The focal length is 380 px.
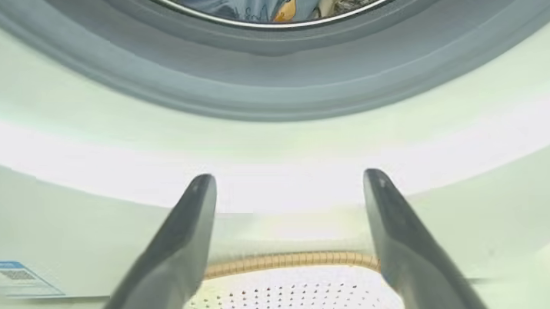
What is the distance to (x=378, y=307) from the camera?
380 mm

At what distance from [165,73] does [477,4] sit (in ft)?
0.638

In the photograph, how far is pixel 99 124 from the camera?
235 millimetres

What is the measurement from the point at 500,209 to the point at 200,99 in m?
0.284

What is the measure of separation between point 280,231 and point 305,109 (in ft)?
0.410

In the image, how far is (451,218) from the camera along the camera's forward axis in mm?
336

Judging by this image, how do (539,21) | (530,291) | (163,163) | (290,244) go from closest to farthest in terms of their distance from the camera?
(539,21) < (163,163) < (290,244) < (530,291)

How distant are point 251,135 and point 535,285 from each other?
52.1 cm

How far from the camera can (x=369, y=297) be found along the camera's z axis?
1.260ft

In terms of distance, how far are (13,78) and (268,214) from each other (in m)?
0.186

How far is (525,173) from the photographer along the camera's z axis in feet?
0.967

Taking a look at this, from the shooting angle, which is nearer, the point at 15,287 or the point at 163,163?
the point at 163,163

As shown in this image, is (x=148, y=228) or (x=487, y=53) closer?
(x=487, y=53)

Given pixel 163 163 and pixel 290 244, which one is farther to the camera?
pixel 290 244

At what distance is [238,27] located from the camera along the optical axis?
0.265m

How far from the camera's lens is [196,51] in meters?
0.229

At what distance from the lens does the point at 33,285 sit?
37.5 cm

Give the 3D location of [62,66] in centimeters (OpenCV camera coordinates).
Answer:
(-11.4, -4.7, 20.0)

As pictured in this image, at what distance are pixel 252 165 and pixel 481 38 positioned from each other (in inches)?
6.66

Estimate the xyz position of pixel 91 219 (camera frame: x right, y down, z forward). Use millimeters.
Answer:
(-137, 48, 284)

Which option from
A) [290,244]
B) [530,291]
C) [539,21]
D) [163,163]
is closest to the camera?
[539,21]

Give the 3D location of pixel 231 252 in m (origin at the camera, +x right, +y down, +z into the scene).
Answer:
(-0.038, 0.086, 0.338)

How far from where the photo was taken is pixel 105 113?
23.0 cm
